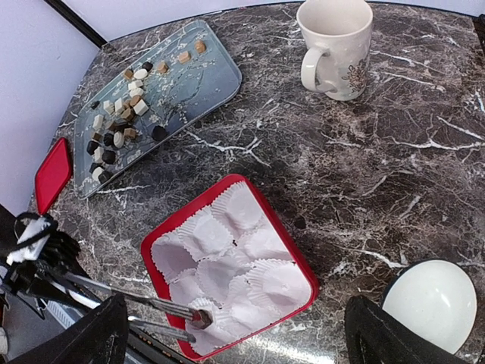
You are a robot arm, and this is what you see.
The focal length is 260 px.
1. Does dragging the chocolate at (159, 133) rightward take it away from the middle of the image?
no
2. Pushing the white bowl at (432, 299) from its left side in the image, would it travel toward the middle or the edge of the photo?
the edge
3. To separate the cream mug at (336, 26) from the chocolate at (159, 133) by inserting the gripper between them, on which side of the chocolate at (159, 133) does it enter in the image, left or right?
right
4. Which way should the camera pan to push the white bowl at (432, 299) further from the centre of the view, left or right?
left
